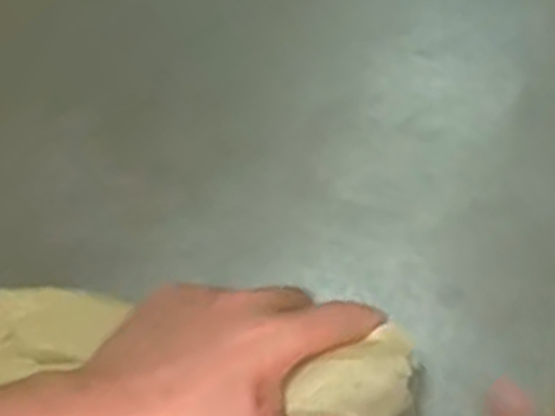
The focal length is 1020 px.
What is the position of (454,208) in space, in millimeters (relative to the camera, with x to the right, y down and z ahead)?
(116, 1, 659)

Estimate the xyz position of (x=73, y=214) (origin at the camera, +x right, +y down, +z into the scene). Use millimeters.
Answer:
(-131, 4, 682)

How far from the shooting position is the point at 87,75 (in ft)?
2.459

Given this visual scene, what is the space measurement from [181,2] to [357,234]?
0.263 metres

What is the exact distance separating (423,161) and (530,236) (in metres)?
0.100

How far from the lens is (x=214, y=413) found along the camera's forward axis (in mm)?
483

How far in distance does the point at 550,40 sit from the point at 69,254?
14.62 inches

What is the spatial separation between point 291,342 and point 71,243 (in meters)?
0.215

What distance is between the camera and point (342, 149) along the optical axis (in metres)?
0.708

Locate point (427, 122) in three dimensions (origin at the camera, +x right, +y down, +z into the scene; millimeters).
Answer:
(107, -61, 714)

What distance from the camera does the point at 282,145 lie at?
0.715m

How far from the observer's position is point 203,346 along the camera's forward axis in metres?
0.505

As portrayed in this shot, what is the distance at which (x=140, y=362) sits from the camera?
50.2cm

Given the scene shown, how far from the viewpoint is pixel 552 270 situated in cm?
60.3

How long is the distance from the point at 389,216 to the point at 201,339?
0.198 metres

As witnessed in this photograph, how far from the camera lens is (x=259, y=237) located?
2.175 ft

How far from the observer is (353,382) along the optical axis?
517 millimetres
